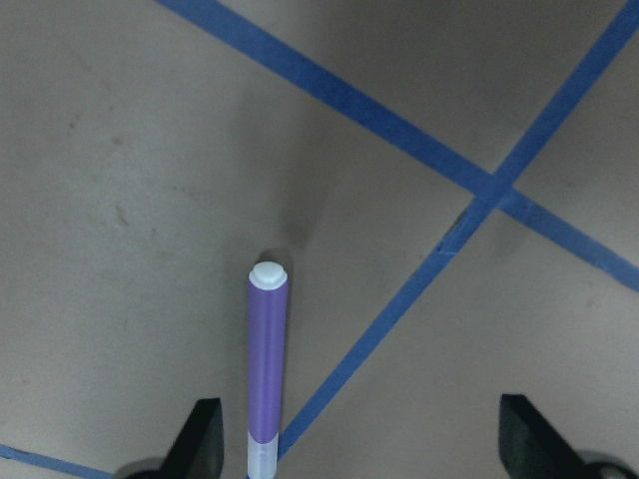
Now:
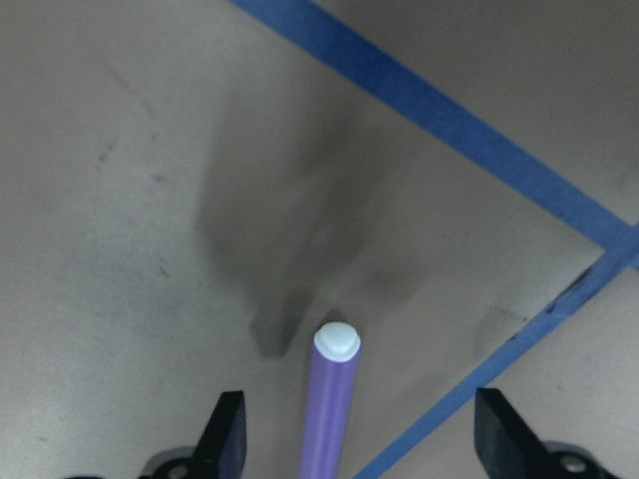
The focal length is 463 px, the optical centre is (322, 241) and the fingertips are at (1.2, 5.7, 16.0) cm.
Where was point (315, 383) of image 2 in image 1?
[252, 311]
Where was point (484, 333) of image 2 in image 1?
[390, 270]
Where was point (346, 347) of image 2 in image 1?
[274, 279]
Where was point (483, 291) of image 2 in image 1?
[383, 233]
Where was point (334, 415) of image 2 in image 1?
[271, 340]
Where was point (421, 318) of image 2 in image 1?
[337, 258]
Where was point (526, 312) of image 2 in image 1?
[421, 251]
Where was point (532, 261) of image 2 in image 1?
[418, 206]
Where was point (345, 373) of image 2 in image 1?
[275, 300]
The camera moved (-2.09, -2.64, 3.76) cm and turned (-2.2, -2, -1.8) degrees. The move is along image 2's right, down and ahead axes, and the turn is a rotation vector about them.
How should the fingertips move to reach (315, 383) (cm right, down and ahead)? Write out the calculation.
In image 1: (252, 311)
Lens distortion: small
With the camera's turn undone = (252, 311) rotated by (2.2, 2, 1.8) degrees = (267, 291)
Parallax in y = 291 - 383 = -92 px
Pixels from centre = 291 - 241 = 50 px
Depth = (focal length * move down - pixels from centre * move ahead) / parallax = (463 * (-2.64) - 50 * 3.76) / (-92) = (-1222.32 - 188) / (-92) = -1410.32 / (-92) = 15.3 cm
Right of the camera = (x - centre x) * depth / focal length = (315 - 322) * 15.3 / 463 = -0.2 cm
Down from the camera = (y - centre y) * depth / focal length = (383 - 241) * 15.3 / 463 = 4.7 cm
Offset = (right, down, depth) - fingertips = (-0.2, 4.7, 15.3) - (1.2, 5.7, 16.0) = (-1.4, -1.0, -0.7) cm
Would closing now pinch that exact spot? maybe
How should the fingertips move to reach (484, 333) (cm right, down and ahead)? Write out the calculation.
In image 1: (390, 270)
Lens distortion: small
With the camera's turn undone = (390, 270) rotated by (2.2, 2, 1.8) degrees = (406, 255)
Parallax in x = 406 - 484 = -78 px
Pixels from centre = 406 - 322 = 84 px
Depth = (focal length * move right - pixels from centre * move ahead) / parallax = (463 * (-2.09) - 84 * 3.76) / (-78) = (-967.67 - 315.84) / (-78) = -1283.51 / (-78) = 16.5 cm
Right of the camera = (x - centre x) * depth / focal length = (484 - 322) * 16.5 / 463 = 5.8 cm
Down from the camera = (y - centre y) * depth / focal length = (333 - 241) * 16.5 / 463 = 3.3 cm
Offset = (right, down, depth) - fingertips = (5.8, 3.3, 16.5) - (1.2, 5.7, 16.0) = (4.6, -2.4, 0.5) cm
Would closing now pinch that exact spot? no
